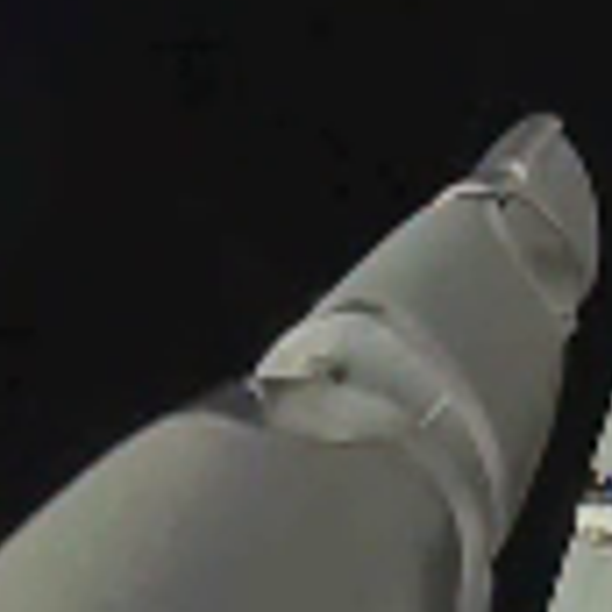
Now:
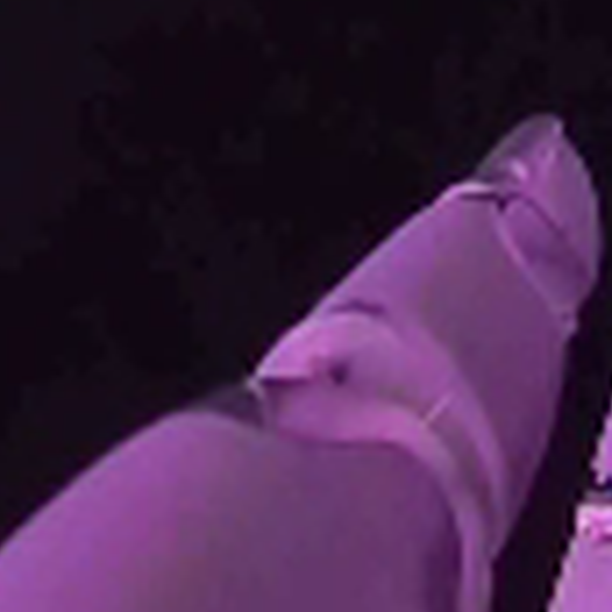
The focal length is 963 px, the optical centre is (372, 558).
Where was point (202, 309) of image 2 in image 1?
[215, 284]
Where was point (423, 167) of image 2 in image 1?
[432, 136]
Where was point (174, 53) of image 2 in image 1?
[181, 30]
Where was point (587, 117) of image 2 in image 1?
[595, 83]
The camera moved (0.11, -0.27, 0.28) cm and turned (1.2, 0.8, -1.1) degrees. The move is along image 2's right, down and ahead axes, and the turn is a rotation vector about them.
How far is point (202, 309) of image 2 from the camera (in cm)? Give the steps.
In image 1: (215, 284)
Lens distortion: too large to triangulate
Estimated depth ≈ 64.6 cm
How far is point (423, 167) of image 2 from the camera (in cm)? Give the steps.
In image 1: (432, 136)
Lens distortion: too large to triangulate
Estimated depth ≈ 64.1 cm
